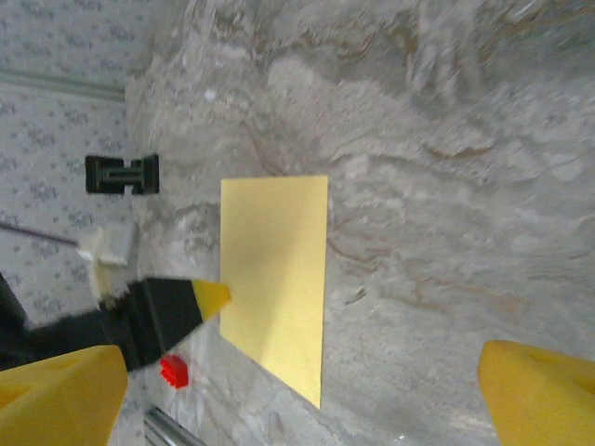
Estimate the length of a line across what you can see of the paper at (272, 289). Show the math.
True size ~ 18.8 cm
Endpoints: (272, 373), (274, 179)
Size in pixels = sqrt((274 - 272)**2 + (373 - 179)**2) = 194 px
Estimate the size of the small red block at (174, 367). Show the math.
True size ~ 4.9 cm
Endpoints: (174, 355), (174, 387)
Size in pixels = 387 - 355 = 32 px
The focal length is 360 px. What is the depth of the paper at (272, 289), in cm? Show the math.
Depth = focal length * true size / size in pixels = 360 * 18.8 / 194 = 34.9 cm
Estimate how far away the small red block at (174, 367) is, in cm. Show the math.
Depth = focal length * true size / size in pixels = 360 * 4.9 / 32 = 55.1 cm
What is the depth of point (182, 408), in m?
0.57
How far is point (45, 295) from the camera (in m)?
0.70
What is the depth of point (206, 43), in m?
0.45
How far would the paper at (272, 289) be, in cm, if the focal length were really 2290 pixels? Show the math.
Depth = focal length * true size / size in pixels = 2290 * 18.8 / 194 = 221.9 cm
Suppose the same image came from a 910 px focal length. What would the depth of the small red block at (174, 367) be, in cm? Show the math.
Depth = focal length * true size / size in pixels = 910 * 4.9 / 32 = 139.3 cm
